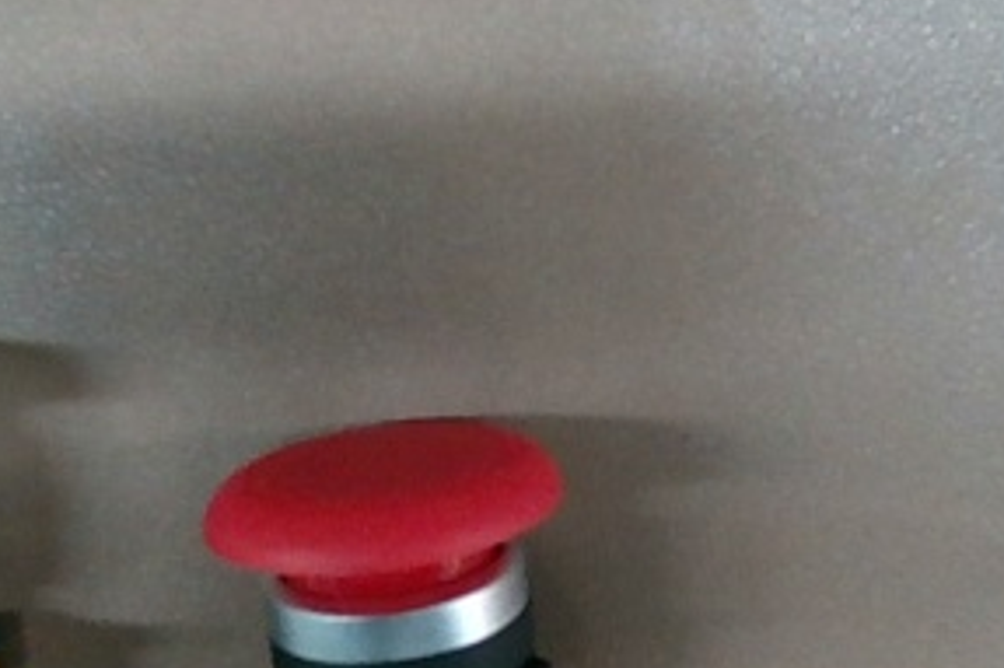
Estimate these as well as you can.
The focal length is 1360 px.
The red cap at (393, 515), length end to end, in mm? 39
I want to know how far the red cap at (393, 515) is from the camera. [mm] 141
